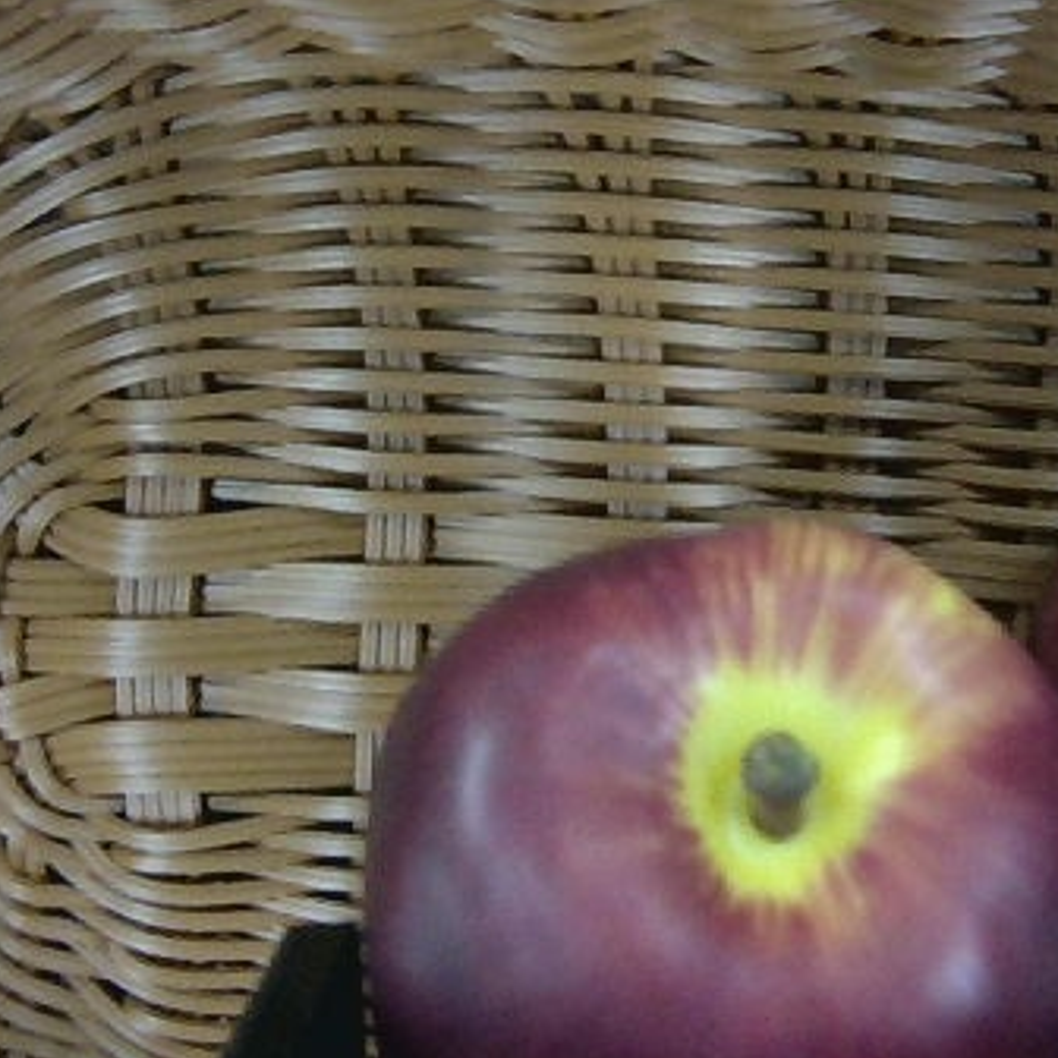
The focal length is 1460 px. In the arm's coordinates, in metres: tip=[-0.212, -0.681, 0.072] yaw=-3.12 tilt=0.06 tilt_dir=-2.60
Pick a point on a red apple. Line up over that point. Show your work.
Red apple: at (754, 892)
Spot straight below the gripper: (753, 964)
Gap right in the image ≈ -0.003 m
Gap up in the image ≈ 0.019 m
Image right, in the arm's axes = (cos(yaw), sin(yaw)) = (cos(-3.12), sin(-3.12)) = (-1.000, -0.022)
Image up, in the arm's axes = (-sin(yaw), cos(yaw)) = (0.022, -1.000)
Move = gap right · image right + gap up · image up = -0.003 · (-1.000, -0.022) + 0.019 · (0.022, -1.000) = (0.003, -0.019) m
New position = tip + move = (-0.212, -0.681) + (0.003, -0.019) = (-0.209, -0.700) m
Length of the move = √(0.003² + (-0.019)²) = 0.019 m
Lined up before the move (within 0.02 m)? 0.019 < 0.02, so yes
